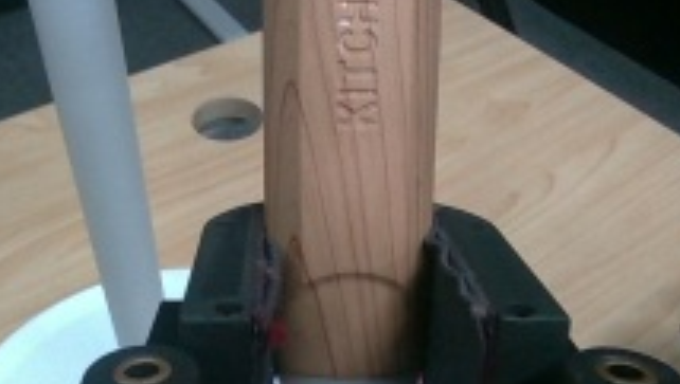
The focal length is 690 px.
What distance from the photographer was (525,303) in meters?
0.079

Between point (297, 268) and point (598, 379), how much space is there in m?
0.041

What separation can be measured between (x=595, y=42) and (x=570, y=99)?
123.8 centimetres

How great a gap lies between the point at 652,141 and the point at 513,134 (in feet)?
0.312

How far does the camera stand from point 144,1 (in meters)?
1.653

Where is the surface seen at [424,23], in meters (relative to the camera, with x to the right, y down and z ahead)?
(0.011, -0.023, 0.097)

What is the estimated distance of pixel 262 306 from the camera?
0.082m

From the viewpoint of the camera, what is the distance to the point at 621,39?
1584 millimetres

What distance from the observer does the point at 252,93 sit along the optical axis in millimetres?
504

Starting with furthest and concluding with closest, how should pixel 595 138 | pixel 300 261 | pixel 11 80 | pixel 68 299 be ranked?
pixel 11 80, pixel 595 138, pixel 68 299, pixel 300 261

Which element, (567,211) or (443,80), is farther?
(443,80)

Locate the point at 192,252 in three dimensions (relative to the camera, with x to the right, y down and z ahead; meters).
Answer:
(-0.085, 0.035, 0.390)

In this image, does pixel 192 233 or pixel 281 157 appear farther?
pixel 192 233

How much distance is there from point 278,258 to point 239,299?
0.018 metres

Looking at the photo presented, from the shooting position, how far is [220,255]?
91mm

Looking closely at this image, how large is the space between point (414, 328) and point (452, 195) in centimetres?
34.8

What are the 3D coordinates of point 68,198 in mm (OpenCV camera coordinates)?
(-170, 4, 417)

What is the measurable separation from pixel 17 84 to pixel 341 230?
1458 mm

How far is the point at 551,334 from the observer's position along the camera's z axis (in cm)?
7.7

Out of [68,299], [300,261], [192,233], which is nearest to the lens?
[300,261]

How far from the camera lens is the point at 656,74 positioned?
1565 millimetres

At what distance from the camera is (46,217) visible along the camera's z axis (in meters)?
0.404

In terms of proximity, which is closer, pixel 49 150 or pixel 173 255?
pixel 173 255
